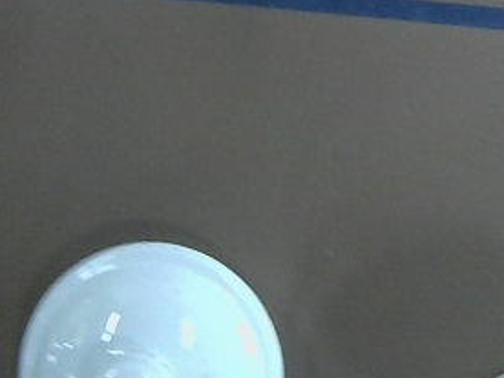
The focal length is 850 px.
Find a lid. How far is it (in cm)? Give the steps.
Position in the image: (150, 360)
Edge pixels: (19, 375), (282, 375)
Apparent size = 282 - 19 = 263 px
Actual size ≈ 10.7 cm
Depth = focal length × actual size / apparent size = 850 × 10.7 / 263 = 34.6 cm
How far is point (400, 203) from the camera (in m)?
0.370
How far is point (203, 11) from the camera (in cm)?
37.5
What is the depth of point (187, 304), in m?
0.348
